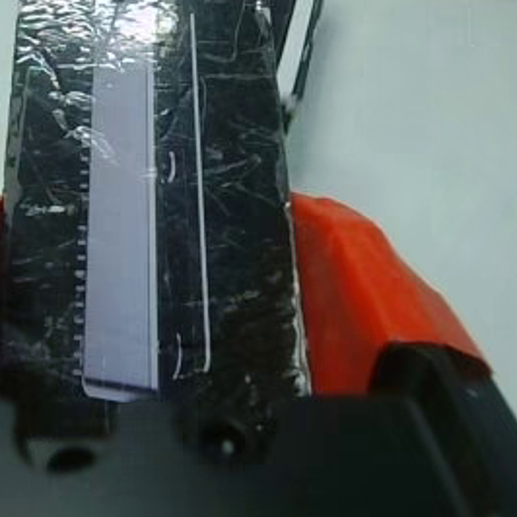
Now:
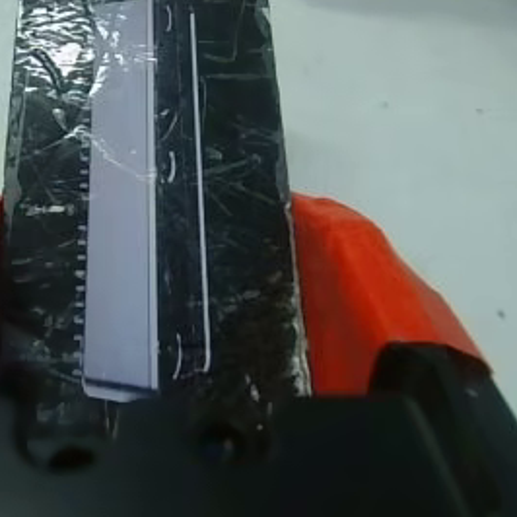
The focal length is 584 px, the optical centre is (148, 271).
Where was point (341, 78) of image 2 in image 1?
[420, 33]
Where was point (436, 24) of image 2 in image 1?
out of view
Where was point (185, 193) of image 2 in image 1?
moved
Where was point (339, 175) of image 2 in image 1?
[398, 102]
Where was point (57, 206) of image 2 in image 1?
moved
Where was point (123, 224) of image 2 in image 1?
moved
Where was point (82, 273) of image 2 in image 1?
moved
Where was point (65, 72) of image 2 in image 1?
moved
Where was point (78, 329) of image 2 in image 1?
moved
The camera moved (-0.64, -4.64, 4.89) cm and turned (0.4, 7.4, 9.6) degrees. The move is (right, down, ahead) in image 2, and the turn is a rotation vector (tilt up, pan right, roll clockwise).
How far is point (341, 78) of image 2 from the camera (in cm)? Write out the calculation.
In image 1: (420, 33)
Lens distortion: small
Without the rotation = (420, 33) rotated by (-0.4, -7.4, -9.6) degrees = (292, 14)
Parallax in y = 14 - 78 = -64 px
Pixels from centre = 14 - 271 = -257 px
Depth = (focal length · move down - pixels from centre · move ahead) / parallax = (584 · (-4.64) - (-257) · 4.89) / (-64) = (-2709.76 - (-1256.73)) / (-64) = -1453.03 / (-64) = 22.7 cm
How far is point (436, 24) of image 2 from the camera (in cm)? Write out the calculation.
In image 1: out of view, so can't triangulate
Depth by eye ≈ 25.7 cm
